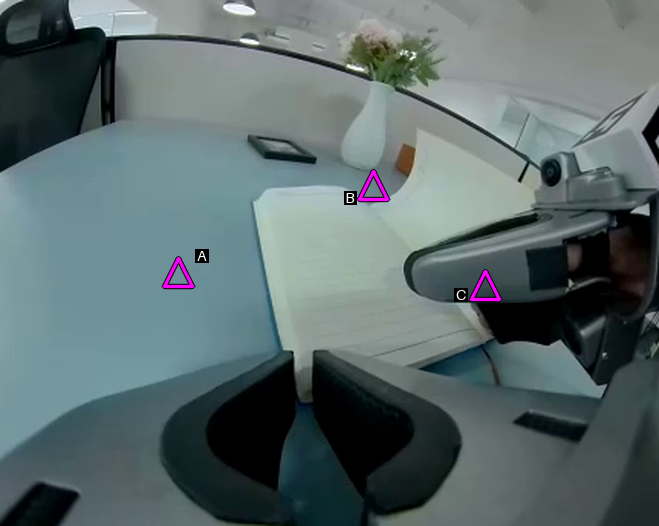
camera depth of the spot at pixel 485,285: 4.0 in
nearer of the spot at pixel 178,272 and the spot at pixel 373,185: the spot at pixel 178,272
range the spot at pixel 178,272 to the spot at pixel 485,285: 7.1 in
